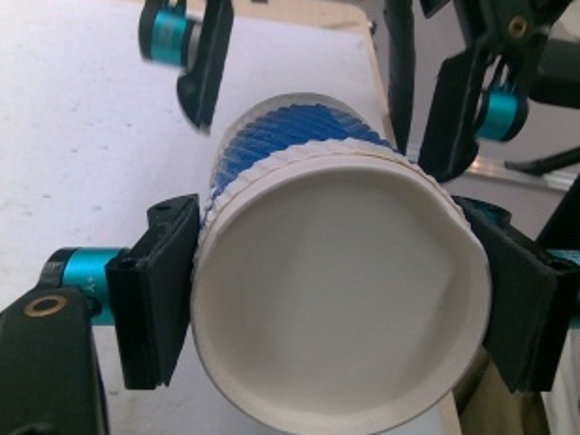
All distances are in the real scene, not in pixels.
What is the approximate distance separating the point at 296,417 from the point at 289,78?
0.321 metres

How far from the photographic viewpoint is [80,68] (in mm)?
334

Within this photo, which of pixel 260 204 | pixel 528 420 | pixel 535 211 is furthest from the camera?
pixel 535 211

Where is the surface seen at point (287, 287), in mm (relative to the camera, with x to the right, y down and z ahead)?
(-1, 14, 81)

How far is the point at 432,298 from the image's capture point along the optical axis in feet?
0.269

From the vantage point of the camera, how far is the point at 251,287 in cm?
8.1

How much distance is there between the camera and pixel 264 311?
8.2 cm

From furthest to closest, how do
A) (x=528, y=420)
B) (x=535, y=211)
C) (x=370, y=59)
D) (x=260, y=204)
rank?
(x=535, y=211) → (x=370, y=59) → (x=528, y=420) → (x=260, y=204)

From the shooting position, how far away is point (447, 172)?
132 mm

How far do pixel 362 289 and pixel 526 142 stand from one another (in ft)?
5.152

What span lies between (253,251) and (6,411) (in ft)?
0.145

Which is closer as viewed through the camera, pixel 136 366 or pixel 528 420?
pixel 136 366

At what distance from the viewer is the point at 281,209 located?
76mm

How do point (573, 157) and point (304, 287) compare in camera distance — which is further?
point (573, 157)

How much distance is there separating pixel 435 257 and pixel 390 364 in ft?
0.084

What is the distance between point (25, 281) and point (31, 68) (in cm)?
20.4

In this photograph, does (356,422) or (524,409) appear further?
(524,409)

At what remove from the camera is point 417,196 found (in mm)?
72

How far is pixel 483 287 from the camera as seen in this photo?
0.077 metres

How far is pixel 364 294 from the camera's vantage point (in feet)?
0.269

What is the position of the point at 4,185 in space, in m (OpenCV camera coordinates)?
(-0.176, -0.020, 0.248)

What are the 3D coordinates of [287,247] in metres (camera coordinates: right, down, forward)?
(-0.001, 0.006, 0.078)

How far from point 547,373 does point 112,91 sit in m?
0.333
